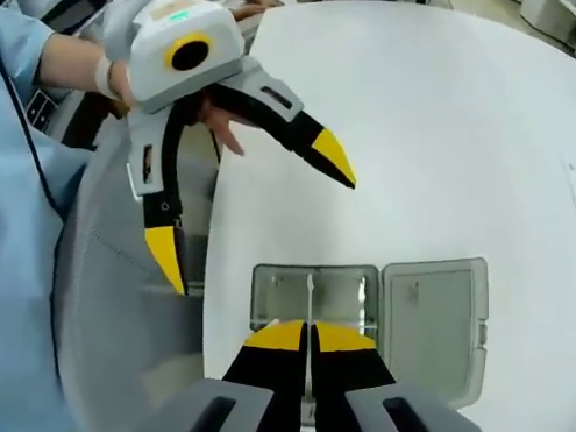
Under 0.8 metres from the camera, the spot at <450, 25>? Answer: Yes.
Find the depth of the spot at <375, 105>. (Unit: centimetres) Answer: 30.3 centimetres.
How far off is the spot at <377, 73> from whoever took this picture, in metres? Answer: 0.322 metres.
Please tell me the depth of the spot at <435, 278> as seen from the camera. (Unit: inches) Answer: 7.8 inches.
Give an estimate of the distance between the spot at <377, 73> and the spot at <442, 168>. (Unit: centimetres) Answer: 18.6 centimetres.
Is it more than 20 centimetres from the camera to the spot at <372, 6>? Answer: Yes.
